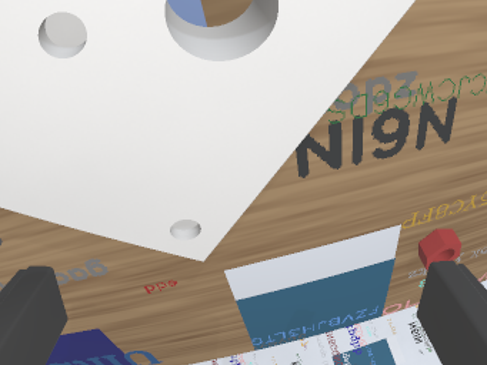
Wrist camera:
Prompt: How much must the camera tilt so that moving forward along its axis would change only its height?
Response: About 43 deg

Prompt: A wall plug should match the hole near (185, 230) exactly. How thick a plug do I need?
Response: About 0.9 centimetres

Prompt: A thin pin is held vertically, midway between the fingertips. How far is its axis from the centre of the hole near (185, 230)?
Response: About 1.3 centimetres

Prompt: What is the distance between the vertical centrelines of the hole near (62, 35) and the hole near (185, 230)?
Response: About 6.4 centimetres

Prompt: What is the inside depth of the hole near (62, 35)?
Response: About 0.6 centimetres

